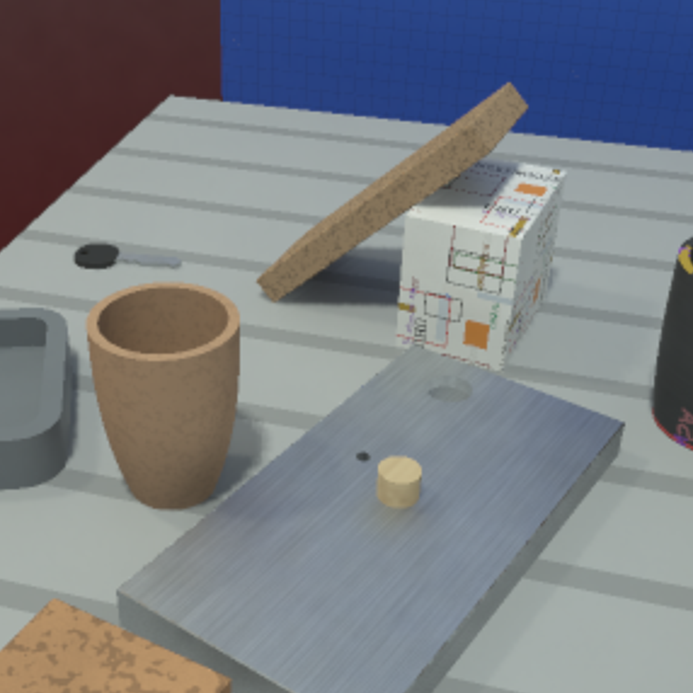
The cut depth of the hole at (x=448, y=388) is 0.2 inches.
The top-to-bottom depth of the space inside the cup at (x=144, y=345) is 2.5 inches.
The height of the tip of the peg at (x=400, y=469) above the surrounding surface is 0.4 inches.
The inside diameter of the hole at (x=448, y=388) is 0.7 inches.
